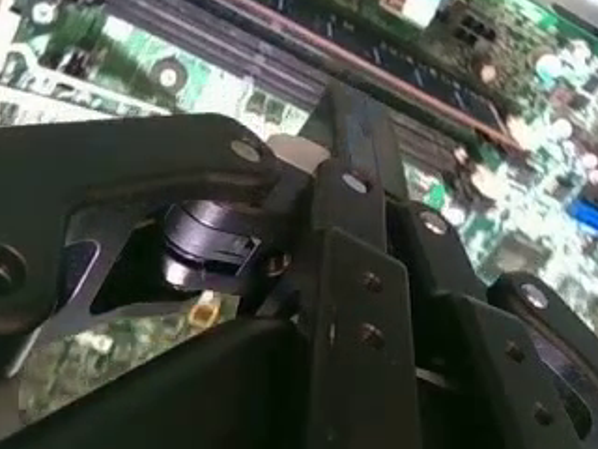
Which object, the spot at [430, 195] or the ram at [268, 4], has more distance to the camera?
The spot at [430, 195].
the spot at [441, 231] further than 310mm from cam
No.
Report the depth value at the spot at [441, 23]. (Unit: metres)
0.231m.
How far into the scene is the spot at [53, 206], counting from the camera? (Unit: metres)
0.082m.
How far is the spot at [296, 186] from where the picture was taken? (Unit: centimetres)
12.4cm.
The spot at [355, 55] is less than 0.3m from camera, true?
Yes.
